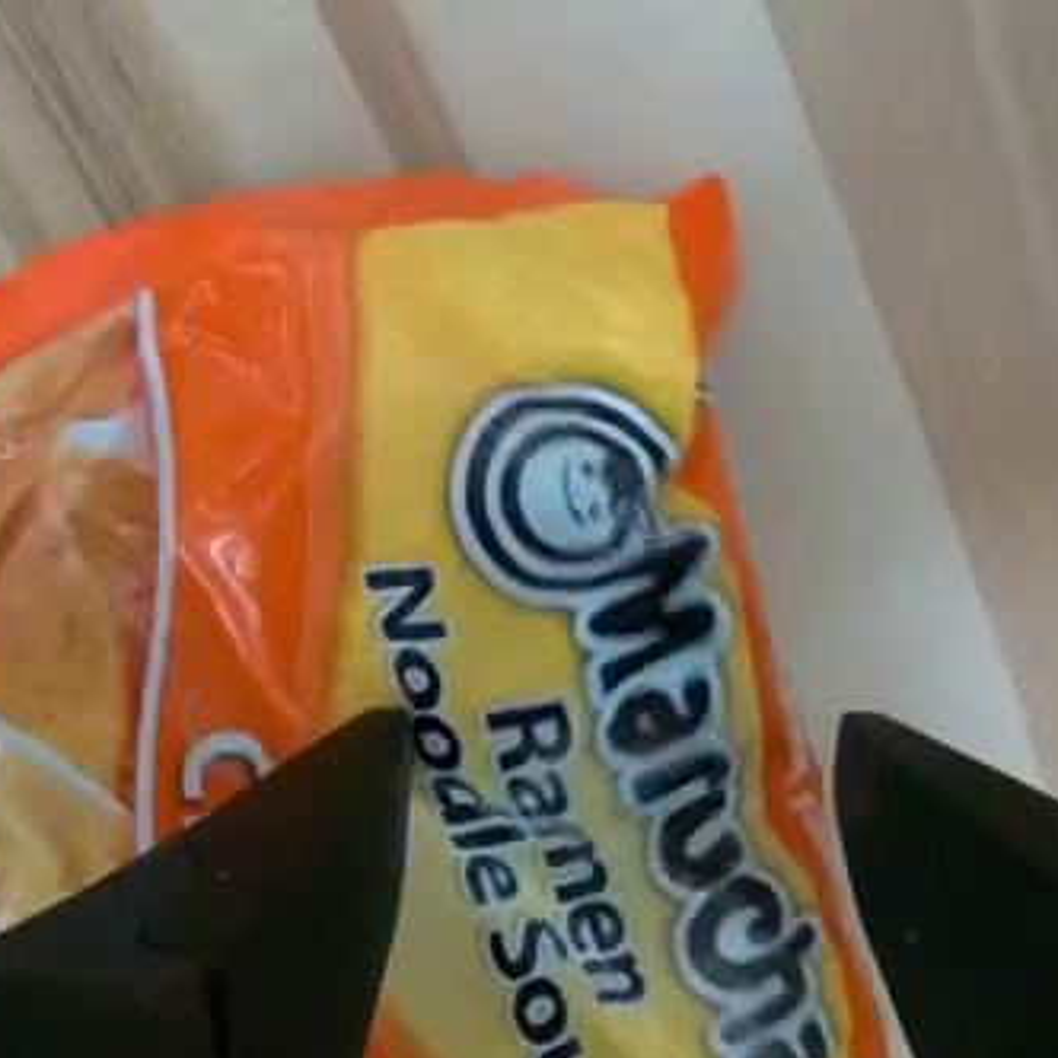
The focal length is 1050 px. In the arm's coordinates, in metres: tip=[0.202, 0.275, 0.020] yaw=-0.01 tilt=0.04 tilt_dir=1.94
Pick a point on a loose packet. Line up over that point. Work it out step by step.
Loose packet: at (450, 638)
Where the gripper would land: (621, 758)
Error right in the image ~ -0.017 m
Error up in the image ~ 0.015 m
Image right, in the arm's axes = (cos(yaw), sin(yaw)) = (cos(-0.01), sin(-0.01)) = (1.000, -0.010)
Image up, in the arm's axes = (-sin(yaw), cos(yaw)) = (0.010, 1.000)
Move = error right * image right + error up * image up = -0.017 * (1.000, -0.010) + 0.015 * (0.010, 1.000) = (-0.017, 0.015) m
Target = tip + move = (0.202, 0.275) + (-0.017, 0.015) = (0.185, 0.290) m
Length of the move = sqrt((-0.017)**2 + 0.015**2) = 0.023 m
Already lined up (within 0.02 m)? 0.023 >= 0.02, so no
